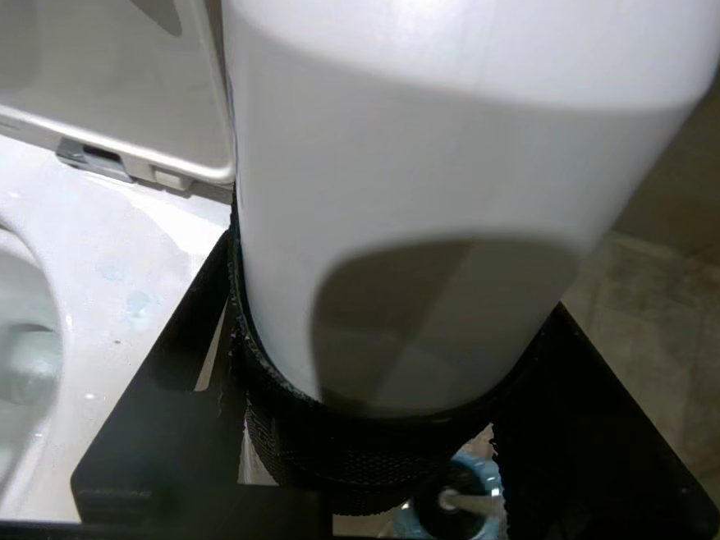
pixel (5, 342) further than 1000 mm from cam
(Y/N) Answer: N
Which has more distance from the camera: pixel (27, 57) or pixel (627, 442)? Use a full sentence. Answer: Between pixel (627, 442) and pixel (27, 57), the greater distance from the camera belongs to pixel (27, 57).
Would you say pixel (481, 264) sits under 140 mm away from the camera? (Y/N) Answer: Y
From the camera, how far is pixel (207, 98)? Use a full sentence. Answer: The z-distance from the camera to pixel (207, 98) is 257 mm.
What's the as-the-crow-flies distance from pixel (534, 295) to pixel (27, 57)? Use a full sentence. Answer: Pixel (534, 295) and pixel (27, 57) are 303 mm apart.
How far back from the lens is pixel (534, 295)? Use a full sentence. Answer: In this image, the depth of pixel (534, 295) is roughly 70 mm.
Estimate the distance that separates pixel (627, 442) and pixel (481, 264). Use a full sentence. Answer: The direct distance between pixel (627, 442) and pixel (481, 264) works out to 39 mm.
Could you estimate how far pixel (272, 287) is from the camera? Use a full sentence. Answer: In camera coordinates, pixel (272, 287) has a depth of 75 mm.
